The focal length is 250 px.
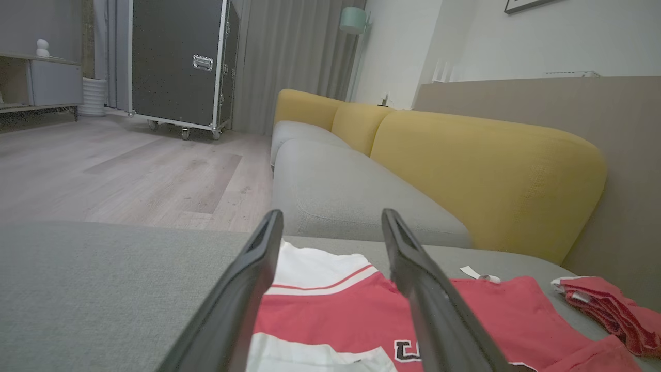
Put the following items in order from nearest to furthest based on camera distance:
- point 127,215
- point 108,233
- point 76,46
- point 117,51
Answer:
1. point 108,233
2. point 127,215
3. point 76,46
4. point 117,51

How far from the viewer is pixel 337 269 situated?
1.058 feet

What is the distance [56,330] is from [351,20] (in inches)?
132.66

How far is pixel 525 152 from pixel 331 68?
3229 mm

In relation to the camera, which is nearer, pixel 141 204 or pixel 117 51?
pixel 141 204

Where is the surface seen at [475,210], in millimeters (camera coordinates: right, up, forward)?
(470, -45, 808)

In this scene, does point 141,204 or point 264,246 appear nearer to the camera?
point 264,246

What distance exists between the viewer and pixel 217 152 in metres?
2.178

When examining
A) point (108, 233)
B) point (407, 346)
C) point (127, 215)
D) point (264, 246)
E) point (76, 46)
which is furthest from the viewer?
point (76, 46)

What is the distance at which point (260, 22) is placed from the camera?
3.057 m

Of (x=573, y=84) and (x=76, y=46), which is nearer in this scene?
(x=573, y=84)

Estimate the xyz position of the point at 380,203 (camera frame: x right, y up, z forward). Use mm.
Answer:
(143, -18, 716)

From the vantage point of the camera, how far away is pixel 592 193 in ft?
2.272

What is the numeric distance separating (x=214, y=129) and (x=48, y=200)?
1527 millimetres

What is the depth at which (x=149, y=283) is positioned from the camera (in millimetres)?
251

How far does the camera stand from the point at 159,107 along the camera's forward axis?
217.5 cm

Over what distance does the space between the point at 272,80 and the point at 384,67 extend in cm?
158.6

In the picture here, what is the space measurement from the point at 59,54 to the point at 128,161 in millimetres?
1735

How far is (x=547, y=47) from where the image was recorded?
3.938 feet

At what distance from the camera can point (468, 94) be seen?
4.443 ft

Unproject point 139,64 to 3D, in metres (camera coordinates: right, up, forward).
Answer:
(-1.583, 1.099, 2.033)

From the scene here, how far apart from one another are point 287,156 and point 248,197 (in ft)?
1.427

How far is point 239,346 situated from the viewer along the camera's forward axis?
60 millimetres
